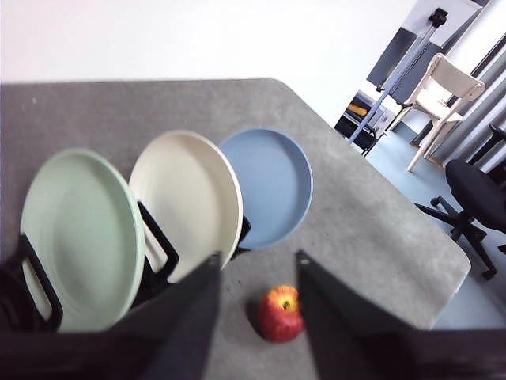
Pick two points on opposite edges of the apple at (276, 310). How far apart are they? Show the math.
Actual span ≈ 7.5 cm
Edges: (272, 287), (283, 342)
Apparent span = √((283 − 272)² + (342 − 287)²) = 56 px
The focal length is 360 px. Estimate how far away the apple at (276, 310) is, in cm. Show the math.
Depth = focal length × actual span / apparent span = 360 × 7.5 / 56 = 48.2 cm
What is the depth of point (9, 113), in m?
0.61
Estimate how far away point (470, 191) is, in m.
1.84
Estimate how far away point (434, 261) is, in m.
0.82
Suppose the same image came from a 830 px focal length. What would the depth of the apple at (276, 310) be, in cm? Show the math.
Depth = focal length × actual span / apparent span = 830 × 7.5 / 56 = 111.2 cm
